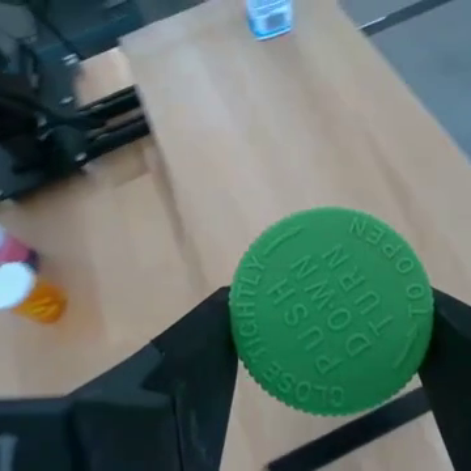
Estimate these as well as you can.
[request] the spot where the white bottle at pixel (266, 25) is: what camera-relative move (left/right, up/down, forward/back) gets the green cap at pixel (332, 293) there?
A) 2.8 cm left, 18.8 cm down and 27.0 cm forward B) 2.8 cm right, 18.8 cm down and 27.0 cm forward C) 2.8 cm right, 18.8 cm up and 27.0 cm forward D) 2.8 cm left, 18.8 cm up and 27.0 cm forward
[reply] D)
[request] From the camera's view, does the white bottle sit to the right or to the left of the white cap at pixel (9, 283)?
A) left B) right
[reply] B)
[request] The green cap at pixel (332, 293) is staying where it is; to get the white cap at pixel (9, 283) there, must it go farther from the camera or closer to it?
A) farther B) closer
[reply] B)
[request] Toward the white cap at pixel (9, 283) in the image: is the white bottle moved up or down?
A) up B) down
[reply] B)
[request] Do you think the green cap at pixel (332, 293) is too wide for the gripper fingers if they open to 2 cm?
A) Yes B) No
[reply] A)
